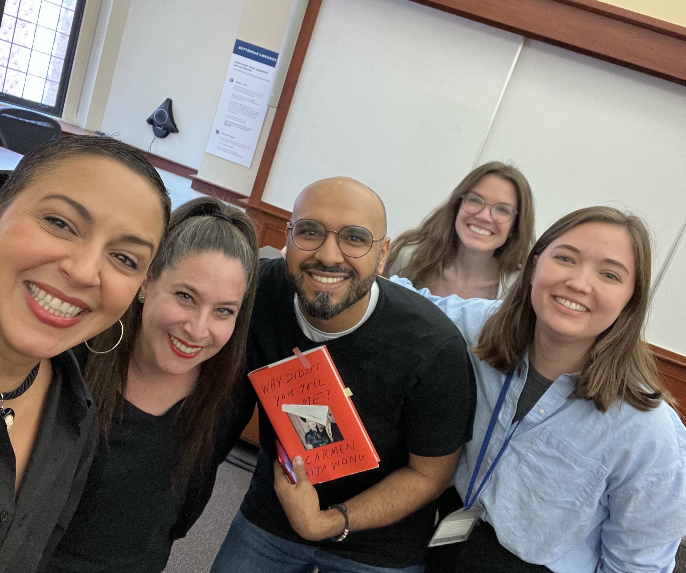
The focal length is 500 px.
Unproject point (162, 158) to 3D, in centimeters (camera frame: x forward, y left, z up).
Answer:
(489, 178, 126)

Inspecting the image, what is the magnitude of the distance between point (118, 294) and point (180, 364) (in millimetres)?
490

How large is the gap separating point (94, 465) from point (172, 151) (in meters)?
4.22

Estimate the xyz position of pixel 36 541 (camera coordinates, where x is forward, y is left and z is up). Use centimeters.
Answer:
(95, 59, -49)

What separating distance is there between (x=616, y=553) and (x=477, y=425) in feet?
1.61

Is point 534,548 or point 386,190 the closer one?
point 534,548

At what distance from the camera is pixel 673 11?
2799 mm

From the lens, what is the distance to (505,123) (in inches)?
122

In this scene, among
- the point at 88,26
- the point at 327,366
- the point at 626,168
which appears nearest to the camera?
the point at 327,366

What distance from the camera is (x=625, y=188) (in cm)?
303

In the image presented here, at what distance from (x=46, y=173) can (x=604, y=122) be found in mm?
3104

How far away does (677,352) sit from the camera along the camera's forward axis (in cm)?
307

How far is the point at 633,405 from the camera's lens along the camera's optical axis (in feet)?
4.39

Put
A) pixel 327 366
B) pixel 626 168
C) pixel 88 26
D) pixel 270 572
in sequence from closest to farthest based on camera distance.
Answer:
pixel 327 366
pixel 270 572
pixel 626 168
pixel 88 26

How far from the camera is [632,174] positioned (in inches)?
118

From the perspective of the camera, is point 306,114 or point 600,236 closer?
point 600,236

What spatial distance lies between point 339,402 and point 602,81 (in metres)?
2.68

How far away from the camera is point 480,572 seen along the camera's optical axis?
4.82ft

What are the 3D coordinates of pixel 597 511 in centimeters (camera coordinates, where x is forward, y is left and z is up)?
(142, -73, -64)

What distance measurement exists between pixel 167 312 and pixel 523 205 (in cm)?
169

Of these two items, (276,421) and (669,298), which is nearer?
(276,421)

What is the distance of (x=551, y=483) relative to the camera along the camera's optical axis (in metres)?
1.38

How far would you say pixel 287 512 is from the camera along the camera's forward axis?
148 cm
